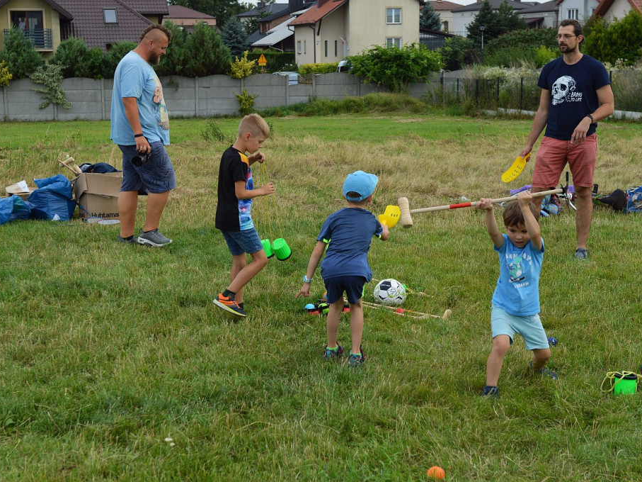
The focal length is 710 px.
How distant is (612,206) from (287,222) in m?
4.08

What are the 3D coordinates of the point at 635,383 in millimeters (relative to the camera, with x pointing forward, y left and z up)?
(3981, -1749, -790)

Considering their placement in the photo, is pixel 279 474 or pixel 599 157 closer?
pixel 279 474

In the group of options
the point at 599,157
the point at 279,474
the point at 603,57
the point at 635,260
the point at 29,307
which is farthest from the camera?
the point at 603,57

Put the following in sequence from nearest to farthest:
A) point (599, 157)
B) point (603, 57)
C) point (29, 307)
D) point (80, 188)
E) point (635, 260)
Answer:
1. point (29, 307)
2. point (635, 260)
3. point (80, 188)
4. point (599, 157)
5. point (603, 57)

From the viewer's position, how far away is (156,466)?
3194 millimetres

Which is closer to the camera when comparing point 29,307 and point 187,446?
point 187,446

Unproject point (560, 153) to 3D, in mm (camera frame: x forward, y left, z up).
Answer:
(6909, -2312, 845)

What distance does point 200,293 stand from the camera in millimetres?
5722

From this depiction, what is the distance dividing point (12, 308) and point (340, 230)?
2594mm

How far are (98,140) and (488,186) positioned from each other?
1003cm

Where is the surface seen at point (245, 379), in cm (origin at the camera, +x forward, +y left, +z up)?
(412, 44, -80)

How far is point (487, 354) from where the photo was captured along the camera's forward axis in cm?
456

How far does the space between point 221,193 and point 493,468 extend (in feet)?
9.60

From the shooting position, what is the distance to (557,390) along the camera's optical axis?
401cm

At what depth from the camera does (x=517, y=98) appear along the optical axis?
2584cm

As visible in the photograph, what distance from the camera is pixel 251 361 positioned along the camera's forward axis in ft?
14.4

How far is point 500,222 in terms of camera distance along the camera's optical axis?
8.63 metres

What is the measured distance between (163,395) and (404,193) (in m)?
6.74

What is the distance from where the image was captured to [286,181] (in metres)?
11.1

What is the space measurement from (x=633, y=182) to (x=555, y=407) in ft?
25.6

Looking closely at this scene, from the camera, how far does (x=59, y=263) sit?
6.58 metres

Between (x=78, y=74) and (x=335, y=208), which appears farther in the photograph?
(x=78, y=74)
